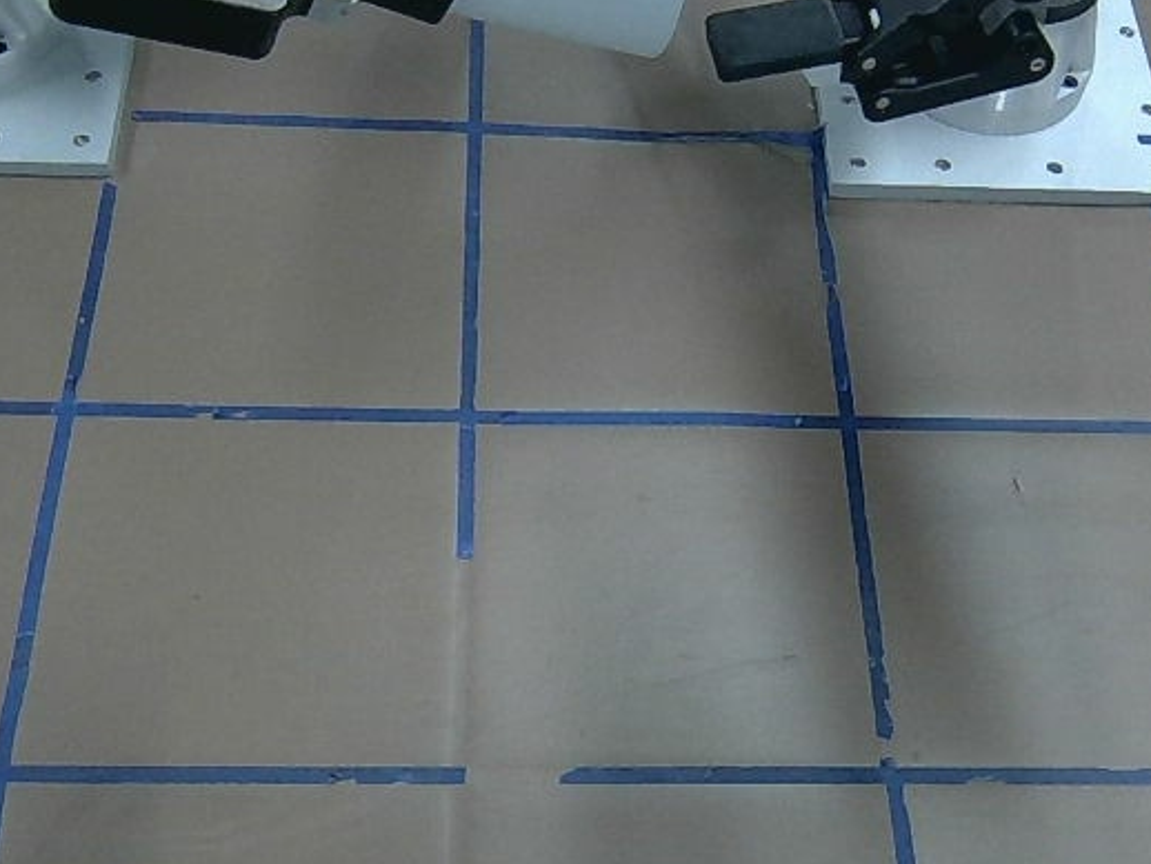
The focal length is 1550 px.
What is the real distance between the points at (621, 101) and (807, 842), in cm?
55.7
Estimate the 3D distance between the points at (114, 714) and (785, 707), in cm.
37.7
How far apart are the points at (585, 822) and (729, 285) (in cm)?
38.9
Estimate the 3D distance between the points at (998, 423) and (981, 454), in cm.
2.6
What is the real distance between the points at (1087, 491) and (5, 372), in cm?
68.1
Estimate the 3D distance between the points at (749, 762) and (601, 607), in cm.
12.6
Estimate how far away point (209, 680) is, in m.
0.872
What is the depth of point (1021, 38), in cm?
46.8
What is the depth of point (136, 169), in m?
1.051
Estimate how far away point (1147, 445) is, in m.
0.985
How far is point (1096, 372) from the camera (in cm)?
101.1
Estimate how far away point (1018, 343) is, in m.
1.020
